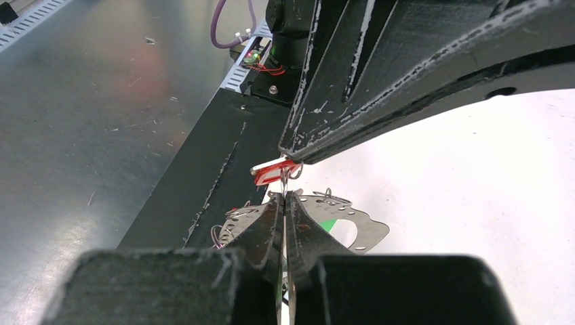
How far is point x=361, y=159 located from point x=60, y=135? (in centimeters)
That's roughly 40.5cm.
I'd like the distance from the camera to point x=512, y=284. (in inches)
Approximately 13.3in.
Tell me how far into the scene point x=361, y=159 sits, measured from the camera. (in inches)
The camera is 16.1in from point x=361, y=159.
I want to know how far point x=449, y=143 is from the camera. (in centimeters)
It's roughly 44.2cm from the lens.
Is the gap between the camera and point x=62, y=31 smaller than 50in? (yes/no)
yes
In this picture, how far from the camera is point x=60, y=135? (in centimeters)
Somewhere near 38.2cm.
